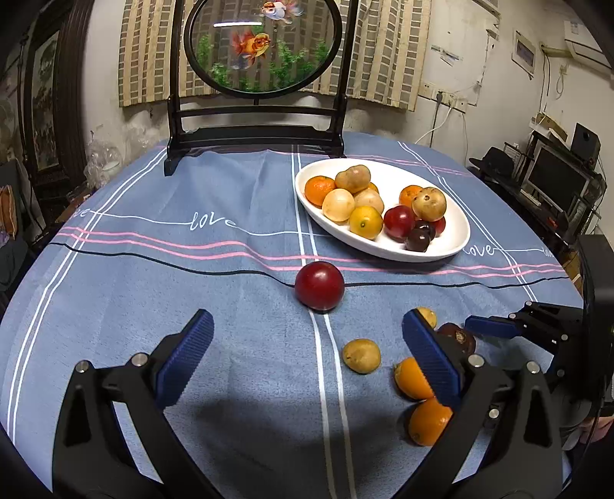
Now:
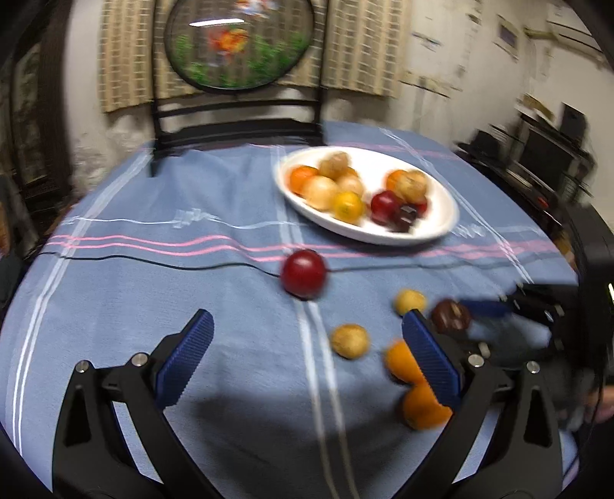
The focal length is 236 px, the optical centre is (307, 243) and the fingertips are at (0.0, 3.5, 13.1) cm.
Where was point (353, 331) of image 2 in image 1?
[365, 346]
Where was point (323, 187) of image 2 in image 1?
[341, 200]
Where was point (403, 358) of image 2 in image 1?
[412, 373]
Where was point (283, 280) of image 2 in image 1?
[298, 290]
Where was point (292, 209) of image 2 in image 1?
[310, 219]
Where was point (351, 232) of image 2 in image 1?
[367, 246]
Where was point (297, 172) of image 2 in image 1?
[316, 183]
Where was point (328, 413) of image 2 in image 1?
[335, 425]
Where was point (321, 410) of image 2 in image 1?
[329, 421]
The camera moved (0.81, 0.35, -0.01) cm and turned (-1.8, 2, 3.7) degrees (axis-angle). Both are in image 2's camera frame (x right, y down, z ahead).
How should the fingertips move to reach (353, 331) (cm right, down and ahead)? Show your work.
Same point in image 1: (365, 346)
Lens distortion: small
With the camera's turn undone = (365, 346) rotated by (1.8, -2, -3.7) degrees = (362, 333)
Parallax in x = 362 - 353 = 9 px, too small to triangulate
Depth ≈ 15.2 cm
Right of the camera ≈ 3.2 cm
Down from the camera ≈ 6.1 cm
Offset = (right, down, depth) - fingertips = (3.2, 6.1, 15.2) - (0.0, 3.5, 13.1) = (3.2, 2.6, 2.1) cm
If I closed now, would that point be between the fingertips? no
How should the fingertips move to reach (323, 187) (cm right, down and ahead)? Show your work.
Same point in image 1: (341, 200)
Lens distortion: small
With the camera's turn undone = (341, 200) rotated by (1.8, -2, -3.7) degrees = (330, 191)
Parallax in x = 330 - 323 = 7 px, too small to triangulate
Depth ≈ 26.3 cm
Right of the camera = (x - centre x) * depth / focal length = (323 - 307) * 26.3 / 236 = 1.8 cm
Down from the camera = (y - centre y) * depth / focal length = (187 - 243) * 26.3 / 236 = -6.2 cm
Offset = (right, down, depth) - fingertips = (1.8, -6.2, 26.3) - (0.0, 3.5, 13.1) = (1.8, -9.7, 13.2) cm
If I closed now, would that point be between the fingertips? no
